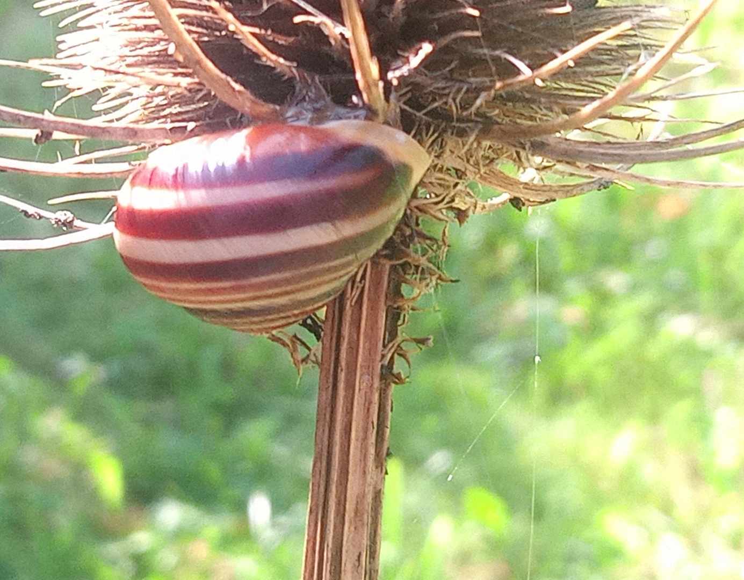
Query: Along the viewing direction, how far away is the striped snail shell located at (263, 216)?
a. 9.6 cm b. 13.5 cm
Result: a. 9.6 cm
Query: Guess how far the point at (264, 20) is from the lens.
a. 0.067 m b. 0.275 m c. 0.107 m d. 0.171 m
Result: c. 0.107 m
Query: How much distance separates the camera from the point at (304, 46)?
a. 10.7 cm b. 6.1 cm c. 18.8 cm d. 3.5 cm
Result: a. 10.7 cm
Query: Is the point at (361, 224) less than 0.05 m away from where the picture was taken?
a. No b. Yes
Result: a. No
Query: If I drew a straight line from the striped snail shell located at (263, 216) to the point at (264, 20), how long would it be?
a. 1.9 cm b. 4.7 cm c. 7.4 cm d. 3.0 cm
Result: a. 1.9 cm
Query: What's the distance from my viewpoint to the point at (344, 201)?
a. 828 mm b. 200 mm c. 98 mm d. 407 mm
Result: c. 98 mm
